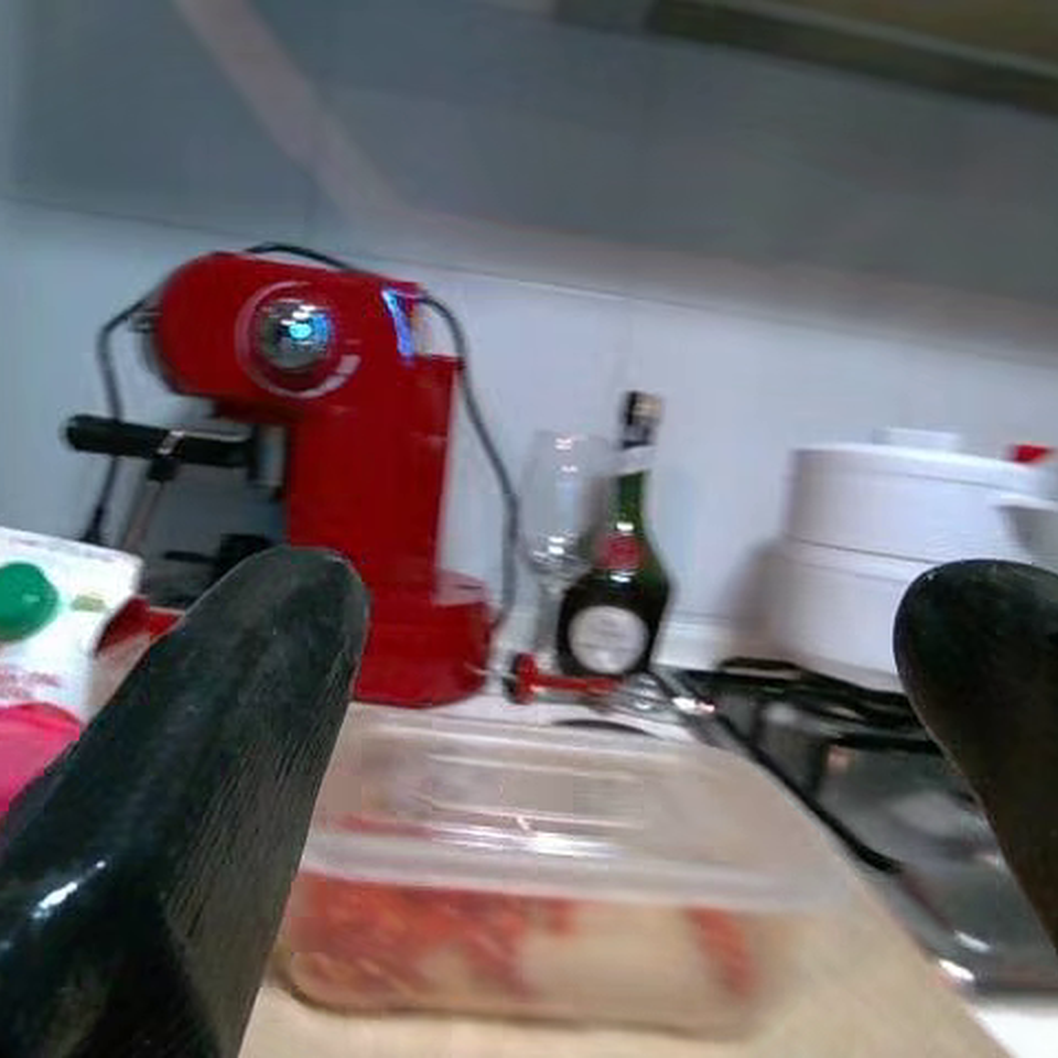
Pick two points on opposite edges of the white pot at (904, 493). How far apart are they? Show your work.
Actual size ≈ 17.6 cm
Endpoints: (794, 479), (1049, 512)
Size in pixels = √((1049 - 794)² + (512 - 479)²) = 257 px
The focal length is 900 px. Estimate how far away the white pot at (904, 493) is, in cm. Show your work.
Depth = focal length × actual size / size in pixels = 900 × 17.6 / 257 = 61.6 cm
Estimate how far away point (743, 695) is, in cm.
66.2
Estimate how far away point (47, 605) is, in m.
0.34
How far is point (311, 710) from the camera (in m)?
0.08
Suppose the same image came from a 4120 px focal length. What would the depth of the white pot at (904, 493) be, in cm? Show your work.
Depth = focal length × actual size / size in pixels = 4120 × 17.6 / 257 = 282.1 cm
